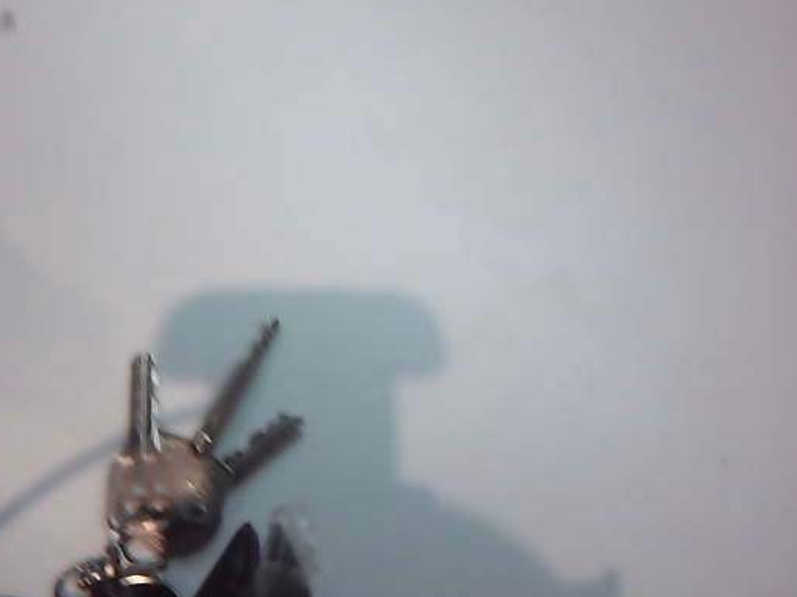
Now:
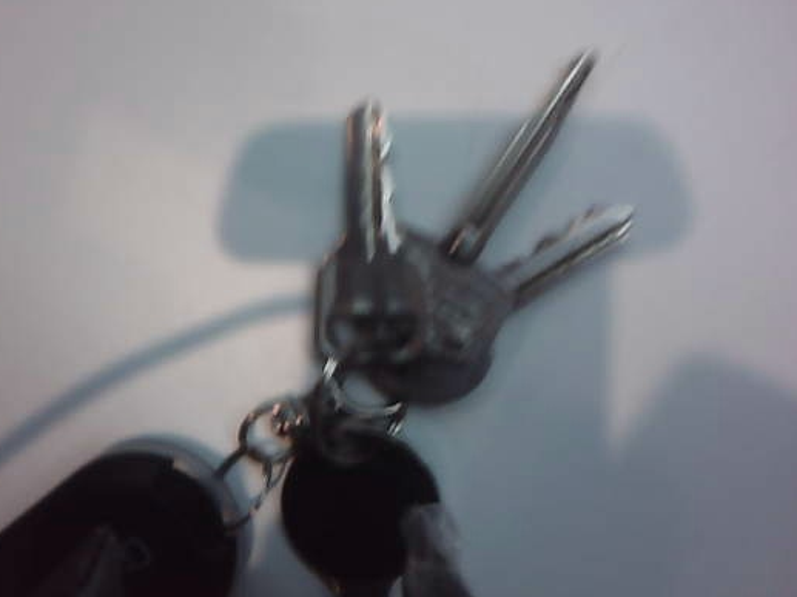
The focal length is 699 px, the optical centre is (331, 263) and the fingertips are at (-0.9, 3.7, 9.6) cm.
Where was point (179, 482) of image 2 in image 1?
out of view
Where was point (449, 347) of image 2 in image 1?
[193, 515]
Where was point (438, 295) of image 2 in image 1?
[186, 479]
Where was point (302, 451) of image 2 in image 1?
out of view
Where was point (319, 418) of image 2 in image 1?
[109, 574]
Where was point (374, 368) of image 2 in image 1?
[146, 534]
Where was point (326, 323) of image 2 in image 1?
[113, 505]
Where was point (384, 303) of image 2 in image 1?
[152, 487]
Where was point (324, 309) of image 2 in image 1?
[112, 495]
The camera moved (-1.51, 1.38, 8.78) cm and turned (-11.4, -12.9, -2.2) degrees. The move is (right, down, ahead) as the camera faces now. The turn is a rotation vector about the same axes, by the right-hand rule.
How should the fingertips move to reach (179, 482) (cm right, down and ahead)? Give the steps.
Same point in image 1: out of view, so can't triangulate
Depth by eye: about 11.9 cm
Right of the camera = (x - centre x) * depth / focal length = (179 - 331) * 11.9 / 699 = -2.6 cm
Down from the camera = (y - centre y) * depth / focal length = (482 - 263) * 11.9 / 699 = 3.7 cm
From the fingertips = (right, down, depth) - fingertips = (-2.6, 3.7, 11.9) - (-0.9, 3.7, 9.6) = (-1.7, 0.0, 2.3) cm
Would closing now pinch that exact spot? no
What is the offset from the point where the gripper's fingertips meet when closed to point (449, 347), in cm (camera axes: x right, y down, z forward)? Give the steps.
Same point in image 1: (193, 515)
Lens distortion: small
Corrected for the turn = (193, 515) rotated by (11.4, 12.9, 2.2) degrees = (349, 361)
Shift in x = 349 - 449 = -100 px
Pixels from centre = 349 - 331 = 18 px
Depth = (focal length * move right - pixels from centre * move ahead) / shift = (699 * (-1.51) - 18 * 8.78) / (-100) = (-1055.49 - 158.04) / (-100) = -1213.53 / (-100) = 12.1 cm
Right of the camera = (x - centre x) * depth / focal length = (449 - 331) * 12.1 / 699 = 2.0 cm
Down from the camera = (y - centre y) * depth / focal length = (347 - 263) * 12.1 / 699 = 1.5 cm
From the fingertips = (right, down, depth) - fingertips = (2.0, 1.5, 12.1) - (-0.9, 3.7, 9.6) = (2.9, -2.2, 2.5) cm
Would closing now pinch that exact spot? no
